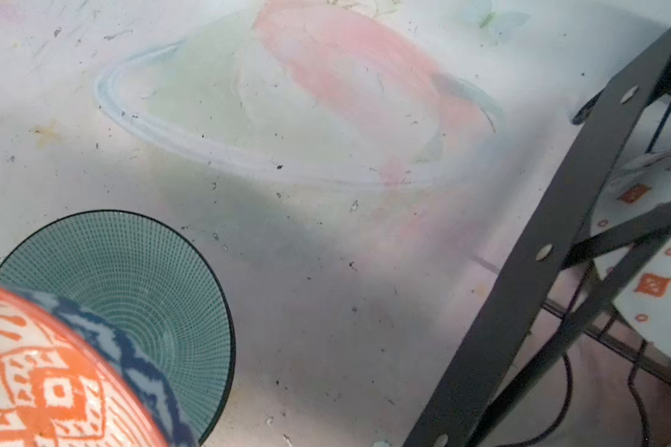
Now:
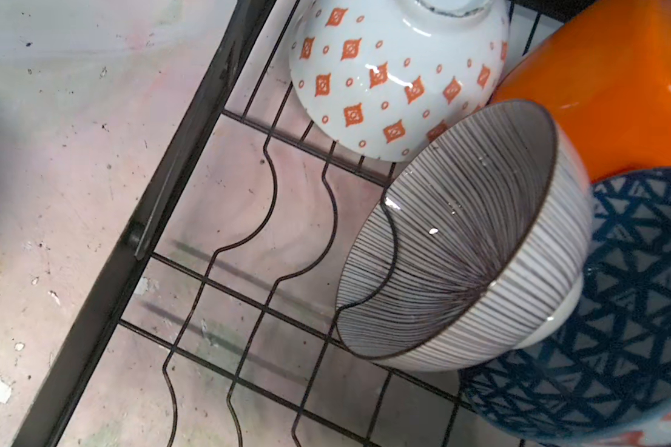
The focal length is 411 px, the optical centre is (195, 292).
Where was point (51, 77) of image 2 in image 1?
[300, 203]
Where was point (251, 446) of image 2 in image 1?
out of view
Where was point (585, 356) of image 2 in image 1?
out of view
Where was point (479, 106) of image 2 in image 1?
out of view
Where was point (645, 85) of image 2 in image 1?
out of view
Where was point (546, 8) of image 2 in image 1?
out of view
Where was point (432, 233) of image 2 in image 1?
out of view
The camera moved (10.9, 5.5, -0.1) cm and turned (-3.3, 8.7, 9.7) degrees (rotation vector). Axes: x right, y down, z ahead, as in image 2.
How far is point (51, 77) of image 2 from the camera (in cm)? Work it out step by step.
Match in image 1: (300, 203)
Lens distortion: small, but non-square pixels can throw off triangulation
Depth ≈ 26.6 cm
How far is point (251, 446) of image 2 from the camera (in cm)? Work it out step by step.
Match in image 1: out of view, so can't triangulate
Depth ≈ 22.3 cm
